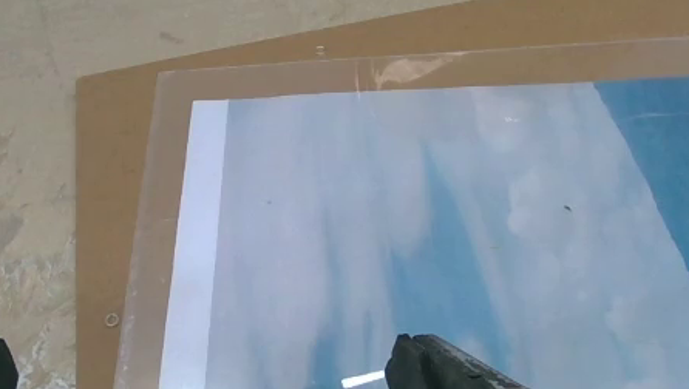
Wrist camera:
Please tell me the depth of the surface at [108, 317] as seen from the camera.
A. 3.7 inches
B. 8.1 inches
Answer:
B.
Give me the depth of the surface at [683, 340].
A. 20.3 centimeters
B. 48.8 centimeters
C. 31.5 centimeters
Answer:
A.
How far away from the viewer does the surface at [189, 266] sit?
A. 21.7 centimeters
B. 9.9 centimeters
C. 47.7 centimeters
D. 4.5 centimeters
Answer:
A.
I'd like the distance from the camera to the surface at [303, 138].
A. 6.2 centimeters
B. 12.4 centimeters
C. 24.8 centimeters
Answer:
C.
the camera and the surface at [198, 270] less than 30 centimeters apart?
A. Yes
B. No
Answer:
A.
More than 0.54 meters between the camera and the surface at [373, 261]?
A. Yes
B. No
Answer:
B.
